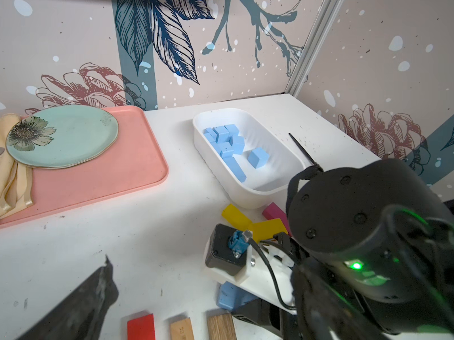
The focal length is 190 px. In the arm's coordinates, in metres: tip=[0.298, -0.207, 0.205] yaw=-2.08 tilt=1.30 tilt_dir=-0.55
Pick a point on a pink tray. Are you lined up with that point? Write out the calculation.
Pink tray: pixel (131, 167)
Where the gripper would land, going straight down: (176, 339)
Gap right in the picture ≈ -0.114 m
Gap up in the picture ≈ 0.249 m
Picture right, in the arm's axes = (cos(yaw), sin(yaw)) = (cos(-2.08), sin(-2.08)) = (-0.487, -0.873)
Picture up, in the arm's axes = (-sin(yaw), cos(yaw)) = (0.873, -0.487)
Move = gap right · picture right + gap up · picture up = -0.114 · (-0.487, -0.873) + 0.249 · (0.873, -0.487) = (0.273, -0.022) m
New position = tip + move = (0.298, -0.207) + (0.273, -0.022) = (0.571, -0.229) m
Length of the move = √(0.273² + (-0.022)²) = 0.274 m
Lined up (within 0.02 m)? 0.274 ≥ 0.02, so no
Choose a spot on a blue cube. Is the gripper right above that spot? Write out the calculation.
Blue cube: pixel (258, 157)
Where the gripper would land, going straight down: (176, 339)
Gap right in the picture ≈ 0.155 m
Gap up in the picture ≈ 0.291 m
Picture right, in the arm's axes = (cos(yaw), sin(yaw)) = (cos(-2.08), sin(-2.08)) = (-0.487, -0.873)
Picture up, in the arm's axes = (-sin(yaw), cos(yaw)) = (0.873, -0.487)
Move = gap right · picture right + gap up · picture up = 0.155 · (-0.487, -0.873) + 0.291 · (0.873, -0.487) = (0.179, -0.277) m
New position = tip + move = (0.298, -0.207) + (0.179, -0.277) = (0.477, -0.484) m
Length of the move = √(0.179² + (-0.277)²) = 0.330 m
Lined up (within 0.02 m)? 0.330 ≥ 0.02, so no
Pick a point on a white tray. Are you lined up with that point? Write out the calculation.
White tray: pixel (280, 167)
Where the gripper would land, going straight down: (176, 339)
Gap right in the picture ≈ 0.208 m
Gap up in the picture ≈ 0.279 m
Picture right, in the arm's axes = (cos(yaw), sin(yaw)) = (cos(-2.08), sin(-2.08)) = (-0.487, -0.873)
Picture up, in the arm's axes = (-sin(yaw), cos(yaw)) = (0.873, -0.487)
Move = gap right · picture right + gap up · picture up = 0.208 · (-0.487, -0.873) + 0.279 · (0.873, -0.487) = (0.142, -0.317) m
New position = tip + move = (0.298, -0.207) + (0.142, -0.317) = (0.440, -0.524) m
Length of the move = √(0.142² + (-0.317)²) = 0.347 m
Lined up (within 0.02 m)? 0.347 ≥ 0.02, so no
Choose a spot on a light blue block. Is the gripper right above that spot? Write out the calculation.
Light blue block: pixel (237, 139)
Where the gripper would land, going straight down: (176, 339)
Gap right in the picture ≈ 0.112 m
Gap up in the picture ≈ 0.341 m
Picture right, in the arm's axes = (cos(yaw), sin(yaw)) = (cos(-2.08), sin(-2.08)) = (-0.487, -0.873)
Picture up, in the arm's axes = (-sin(yaw), cos(yaw)) = (0.873, -0.487)
Move = gap right · picture right + gap up · picture up = 0.112 · (-0.487, -0.873) + 0.341 · (0.873, -0.487) = (0.243, -0.264) m
New position = tip + move = (0.298, -0.207) + (0.243, -0.264) = (0.541, -0.471) m
Length of the move = √(0.243² + (-0.264)²) = 0.359 m
Lined up (within 0.02 m)? 0.359 ≥ 0.02, so no
